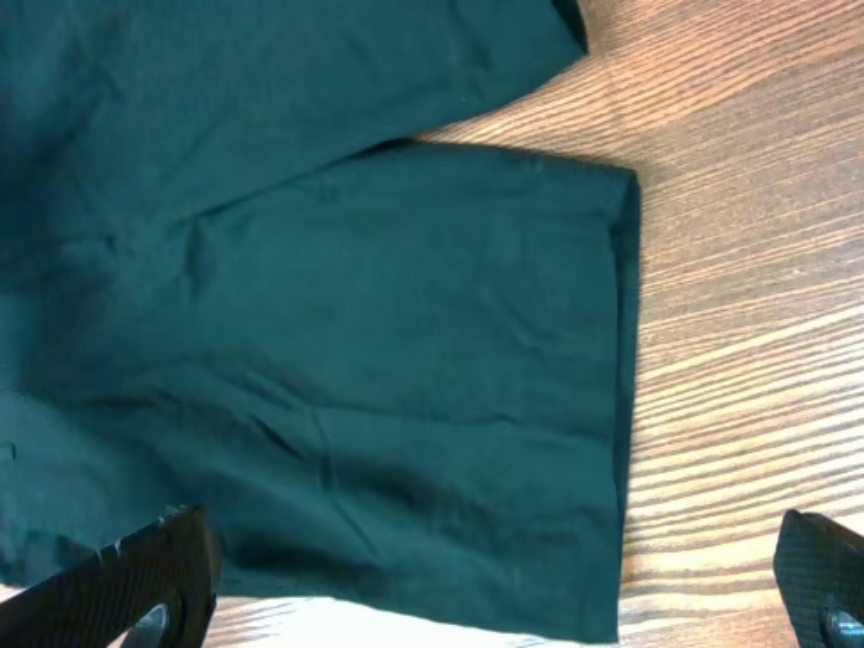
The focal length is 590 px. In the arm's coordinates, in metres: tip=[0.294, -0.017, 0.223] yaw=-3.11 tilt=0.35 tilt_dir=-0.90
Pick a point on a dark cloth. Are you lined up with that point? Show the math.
Dark cloth: at (292, 308)
Going straight down, the gripper lands at: (603, 325)
Error right in the image ~ -0.192 m
Error up in the image ~ 0.003 m
Image right, in the arm's axes = (cos(yaw), sin(yaw)) = (cos(-3.11), sin(-3.11)) = (-1.000, -0.032)
Image up, in the arm's axes = (-sin(yaw), cos(yaw)) = (0.032, -1.000)
Move = error right * image right + error up * image up = -0.192 * (-1.000, -0.032) + 0.003 * (0.032, -1.000) = (0.192, 0.003) m
Target = tip + move = (0.294, -0.017) + (0.192, 0.003) = (0.486, -0.014) m
Length of the move = sqrt(0.192**2 + 0.003**2) = 0.192 m
Lined up (within 0.02 m)? 0.192 >= 0.02, so no
